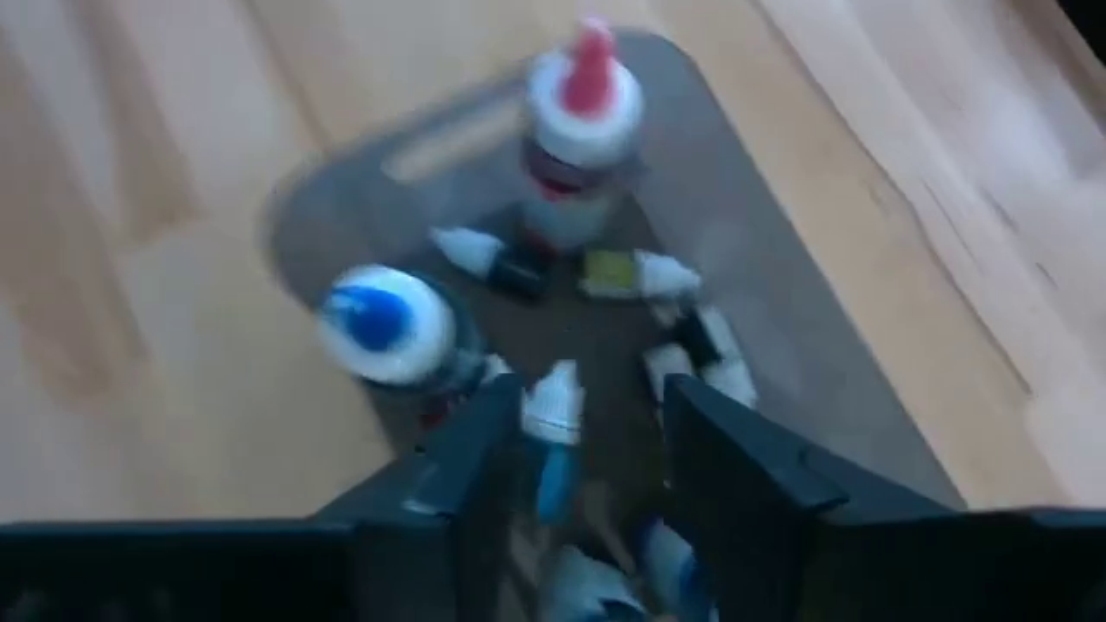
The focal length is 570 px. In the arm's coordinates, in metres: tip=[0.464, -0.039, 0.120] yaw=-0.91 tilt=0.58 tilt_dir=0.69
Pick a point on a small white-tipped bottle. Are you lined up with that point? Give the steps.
Small white-tipped bottle: pixel (553, 406)
Spot straight below the gripper: (581, 422)
Gap right in the image ≈ -0.011 m
Gap up in the image ≈ 0.005 m
Image right, in the arm's axes = (cos(yaw), sin(yaw)) = (cos(-0.91), sin(-0.91)) = (0.614, -0.790)
Image up, in the arm's axes = (-sin(yaw), cos(yaw)) = (0.790, 0.614)
Move = gap right × image right + gap up × image up = -0.011 × (0.614, -0.790) + 0.005 × (0.790, 0.614) = (-0.003, 0.012) m
Target = tip + move = (0.464, -0.039) + (-0.003, 0.012) = (0.461, -0.027) m
Length of the move = √((-0.003)² + 0.012²) = 0.012 m
Lined up (within 0.02 m)? 0.012 < 0.02, so yes
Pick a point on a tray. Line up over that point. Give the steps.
Tray: pixel (787, 329)
Spot straight below the gripper: (581, 422)
Gap right in the image ≈ 0.089 m
Gap up in the image ≈ 0.040 m
Image right, in the arm's axes = (cos(yaw), sin(yaw)) = (cos(-0.91), sin(-0.91)) = (0.614, -0.790)
Image up, in the arm's axes = (-sin(yaw), cos(yaw)) = (0.790, 0.614)
Move = gap right × image right + gap up × image up = 0.089 × (0.614, -0.790) + 0.040 × (0.790, 0.614) = (0.086, -0.046) m
Target = tip + move = (0.464, -0.039) + (0.086, -0.046) = (0.550, -0.085) m
Length of the move = √(0.086² + (-0.046)²) = 0.098 m
Already lined up (within 0.02 m)? 0.098 ≥ 0.02, so no
